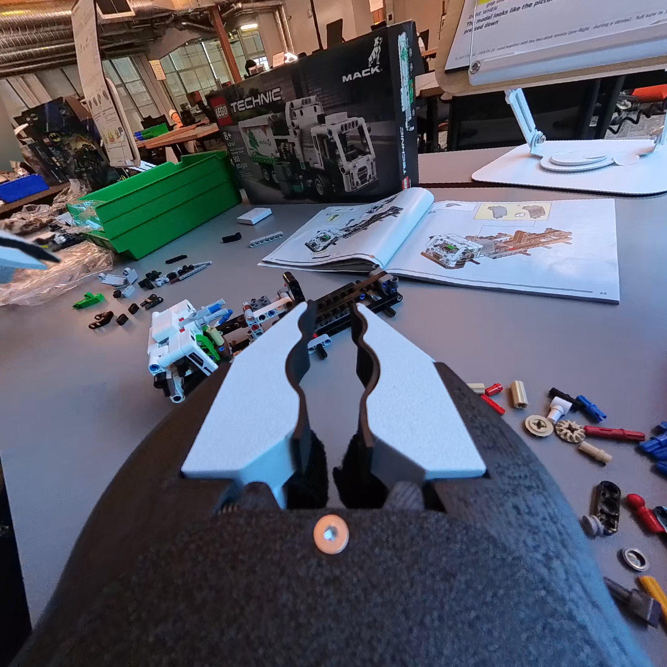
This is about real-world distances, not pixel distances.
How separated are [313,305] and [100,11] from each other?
26.429 feet

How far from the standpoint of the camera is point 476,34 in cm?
33.3

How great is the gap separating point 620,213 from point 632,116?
187.0cm

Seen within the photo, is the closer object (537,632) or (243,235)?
(537,632)

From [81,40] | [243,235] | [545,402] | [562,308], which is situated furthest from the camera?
[81,40]

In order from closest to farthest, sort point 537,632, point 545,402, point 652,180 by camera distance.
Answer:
point 537,632 → point 545,402 → point 652,180

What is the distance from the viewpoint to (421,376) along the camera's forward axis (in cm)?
8.9

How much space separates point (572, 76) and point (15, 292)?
82.9cm

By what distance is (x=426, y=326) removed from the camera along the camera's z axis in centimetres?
24.1

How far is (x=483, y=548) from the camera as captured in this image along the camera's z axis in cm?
4.7

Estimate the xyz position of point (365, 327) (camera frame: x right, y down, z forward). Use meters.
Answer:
(0.013, -0.003, 0.113)

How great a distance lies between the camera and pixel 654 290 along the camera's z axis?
21.1 cm

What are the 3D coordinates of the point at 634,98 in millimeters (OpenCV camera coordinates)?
(1501, -1169, 1424)

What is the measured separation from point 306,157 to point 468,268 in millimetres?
353

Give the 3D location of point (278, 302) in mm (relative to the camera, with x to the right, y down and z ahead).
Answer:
(-44, -25, 235)

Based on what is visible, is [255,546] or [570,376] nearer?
[255,546]

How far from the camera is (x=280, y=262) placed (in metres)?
0.386

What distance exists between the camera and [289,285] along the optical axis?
21.0 cm

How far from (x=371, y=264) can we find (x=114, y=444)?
0.912 feet

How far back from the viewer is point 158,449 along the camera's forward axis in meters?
0.068

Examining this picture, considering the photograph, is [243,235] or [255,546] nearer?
[255,546]

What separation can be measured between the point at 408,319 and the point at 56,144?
1.664 m

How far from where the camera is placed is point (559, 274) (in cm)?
24.4
